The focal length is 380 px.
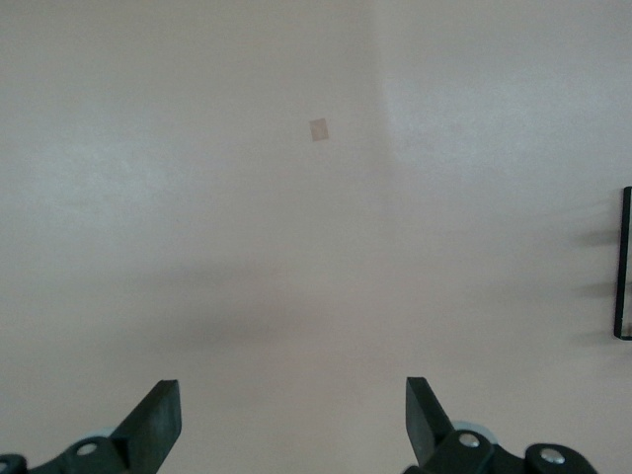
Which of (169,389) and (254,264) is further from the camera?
(254,264)

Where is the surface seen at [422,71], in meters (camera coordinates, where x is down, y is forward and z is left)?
(-0.240, 0.538, -0.145)

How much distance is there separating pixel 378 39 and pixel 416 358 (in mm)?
473

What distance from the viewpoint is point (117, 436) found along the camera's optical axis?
114 millimetres

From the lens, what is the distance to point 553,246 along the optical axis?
559 mm

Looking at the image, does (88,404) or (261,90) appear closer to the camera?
(261,90)

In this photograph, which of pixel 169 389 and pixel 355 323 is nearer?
pixel 169 389

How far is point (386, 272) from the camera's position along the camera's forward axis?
576mm

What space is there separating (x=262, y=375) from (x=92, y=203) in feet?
1.231

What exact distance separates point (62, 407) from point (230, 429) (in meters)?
0.284

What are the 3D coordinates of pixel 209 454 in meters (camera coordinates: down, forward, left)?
(0.353, 0.628, 0.181)

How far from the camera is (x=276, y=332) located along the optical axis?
0.596 m

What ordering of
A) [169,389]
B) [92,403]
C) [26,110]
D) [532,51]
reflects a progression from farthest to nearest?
[92,403] > [26,110] > [532,51] > [169,389]

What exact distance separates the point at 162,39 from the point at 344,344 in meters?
0.526

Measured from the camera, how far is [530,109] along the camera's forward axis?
53.7cm

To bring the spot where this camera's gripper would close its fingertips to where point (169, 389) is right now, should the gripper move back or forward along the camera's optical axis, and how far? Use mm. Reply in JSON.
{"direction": "back", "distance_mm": 24}

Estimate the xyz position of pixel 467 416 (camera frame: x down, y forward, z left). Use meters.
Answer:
(0.275, 0.598, -0.234)

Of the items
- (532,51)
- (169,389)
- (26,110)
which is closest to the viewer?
(169,389)

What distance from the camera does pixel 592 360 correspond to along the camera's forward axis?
0.577 m

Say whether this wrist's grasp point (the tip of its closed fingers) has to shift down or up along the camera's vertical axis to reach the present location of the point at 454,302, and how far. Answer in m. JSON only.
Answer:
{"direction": "down", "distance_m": 0.030}

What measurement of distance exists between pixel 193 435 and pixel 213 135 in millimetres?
483

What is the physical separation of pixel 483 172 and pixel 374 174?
0.156 metres

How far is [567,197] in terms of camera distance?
549mm

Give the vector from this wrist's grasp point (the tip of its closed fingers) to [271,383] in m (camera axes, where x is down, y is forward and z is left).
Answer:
(0.164, 0.443, 0.066)

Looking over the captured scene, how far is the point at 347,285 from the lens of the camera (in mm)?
581

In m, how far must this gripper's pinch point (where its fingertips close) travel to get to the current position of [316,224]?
0.417

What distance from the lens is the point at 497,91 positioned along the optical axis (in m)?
0.536
